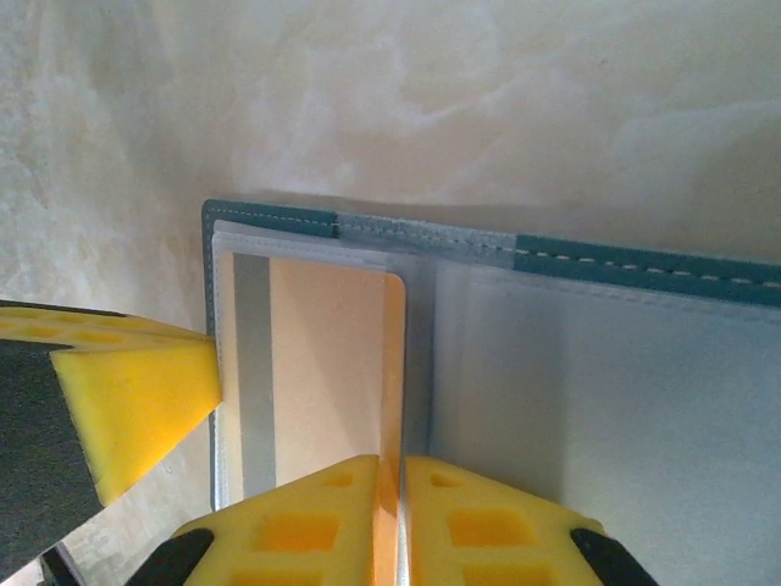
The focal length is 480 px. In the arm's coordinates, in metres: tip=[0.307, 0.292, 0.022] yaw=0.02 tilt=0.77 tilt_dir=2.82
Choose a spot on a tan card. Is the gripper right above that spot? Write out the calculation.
Tan card: at (323, 366)
Going straight down, the gripper lands at: (427, 457)
Error right in the picture ≈ -0.020 m
Error up in the picture ≈ 0.019 m
Picture right, in the arm's axes = (cos(yaw), sin(yaw)) = (cos(0.02), sin(0.02)) = (1.000, 0.020)
Picture up, in the arm's axes = (-sin(yaw), cos(yaw)) = (-0.020, 1.000)
Move = error right * picture right + error up * picture up = -0.020 * (1.000, 0.020) + 0.019 * (-0.020, 1.000) = (-0.020, 0.019) m
Goal = tip + move = (0.307, 0.292) + (-0.020, 0.019) = (0.287, 0.311) m
Length of the move = sqrt((-0.020)^2 + 0.019^2) = 0.028 m
Lined up (within 0.02 m)? 0.028 >= 0.02, so no
